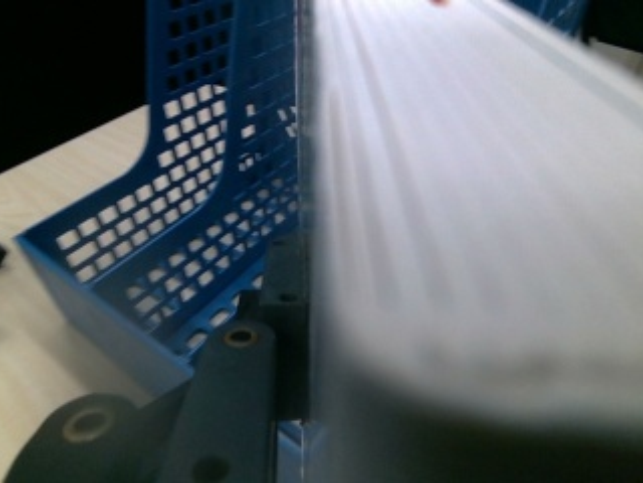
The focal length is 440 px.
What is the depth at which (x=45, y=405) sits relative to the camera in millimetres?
280

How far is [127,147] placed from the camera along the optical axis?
0.538m

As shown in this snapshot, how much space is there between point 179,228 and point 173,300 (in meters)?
0.062

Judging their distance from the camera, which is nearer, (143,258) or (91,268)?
(143,258)

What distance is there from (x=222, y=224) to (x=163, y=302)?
0.069m

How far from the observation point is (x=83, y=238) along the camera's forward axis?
0.318 meters

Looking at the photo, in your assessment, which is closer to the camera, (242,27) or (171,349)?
(242,27)

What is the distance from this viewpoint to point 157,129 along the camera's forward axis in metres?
0.339

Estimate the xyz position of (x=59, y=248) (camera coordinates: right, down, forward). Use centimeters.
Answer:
(-18.8, 0.5, 30.1)

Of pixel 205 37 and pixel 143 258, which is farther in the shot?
pixel 205 37

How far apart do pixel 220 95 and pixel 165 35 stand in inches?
2.80

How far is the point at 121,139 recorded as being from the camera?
556 mm

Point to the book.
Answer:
(517, 230)

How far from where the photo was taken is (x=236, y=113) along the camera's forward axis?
285 millimetres

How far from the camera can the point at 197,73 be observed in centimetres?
35.3

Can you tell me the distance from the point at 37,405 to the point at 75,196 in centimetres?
25.5

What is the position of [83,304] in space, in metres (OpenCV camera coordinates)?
(-0.143, 0.038, 0.253)

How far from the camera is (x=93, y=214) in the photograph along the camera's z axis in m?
0.316
